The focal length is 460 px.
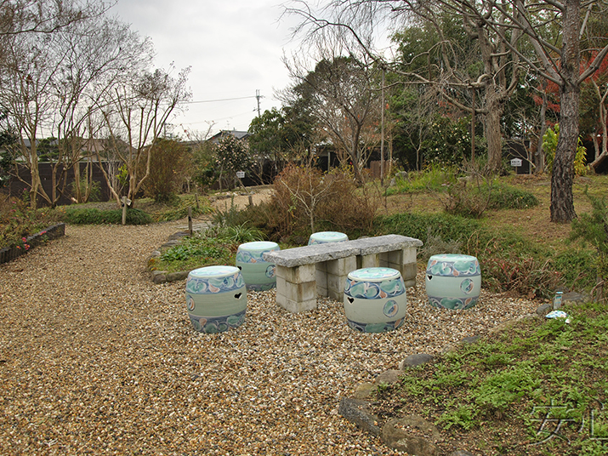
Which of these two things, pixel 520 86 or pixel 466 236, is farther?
pixel 520 86

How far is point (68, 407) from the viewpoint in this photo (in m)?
2.67

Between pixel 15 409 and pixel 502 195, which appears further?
pixel 502 195

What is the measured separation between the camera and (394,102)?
696 inches

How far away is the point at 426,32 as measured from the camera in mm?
12207

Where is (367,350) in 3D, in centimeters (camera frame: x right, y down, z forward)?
(45, 87, 324)

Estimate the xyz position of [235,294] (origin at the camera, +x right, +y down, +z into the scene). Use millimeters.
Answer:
(-554, 544, 3710)

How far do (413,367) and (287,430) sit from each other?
87 cm

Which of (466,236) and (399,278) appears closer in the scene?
(399,278)

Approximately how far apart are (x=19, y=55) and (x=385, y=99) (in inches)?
415

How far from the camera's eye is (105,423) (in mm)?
2501

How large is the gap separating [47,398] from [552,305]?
3.70 m

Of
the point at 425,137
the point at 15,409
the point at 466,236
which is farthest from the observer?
the point at 425,137

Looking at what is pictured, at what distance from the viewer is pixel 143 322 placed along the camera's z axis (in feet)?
13.3

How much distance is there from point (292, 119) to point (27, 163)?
35.0 ft

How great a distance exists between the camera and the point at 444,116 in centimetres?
1422

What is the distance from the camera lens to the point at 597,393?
2.15m

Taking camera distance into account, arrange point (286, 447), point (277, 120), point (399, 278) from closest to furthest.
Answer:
point (286, 447), point (399, 278), point (277, 120)

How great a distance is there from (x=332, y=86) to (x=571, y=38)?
795 centimetres

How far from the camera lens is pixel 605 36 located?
12913mm

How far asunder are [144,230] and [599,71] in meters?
12.5

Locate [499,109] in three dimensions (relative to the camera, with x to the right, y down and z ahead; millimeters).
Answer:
(4143, -2513, 9637)

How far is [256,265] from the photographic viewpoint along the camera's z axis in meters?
4.77
